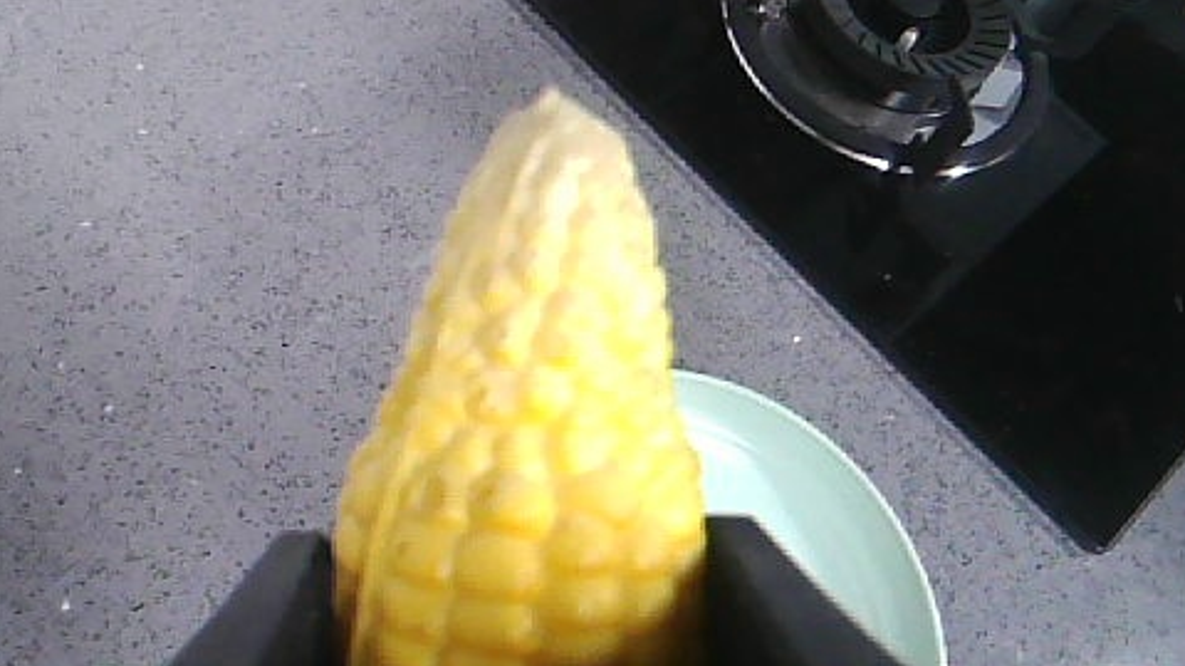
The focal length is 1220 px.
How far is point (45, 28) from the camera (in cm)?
52.9
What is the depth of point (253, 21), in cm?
55.6
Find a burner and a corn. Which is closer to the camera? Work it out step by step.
Burner: at (872, 28), depth: about 60.1 cm
Corn: at (520, 526), depth: about 10.0 cm
Depths: 10.0 < 60.1
Closer: corn
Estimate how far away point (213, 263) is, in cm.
48.9
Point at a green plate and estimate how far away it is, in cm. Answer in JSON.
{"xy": [773, 469], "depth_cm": 48.1}
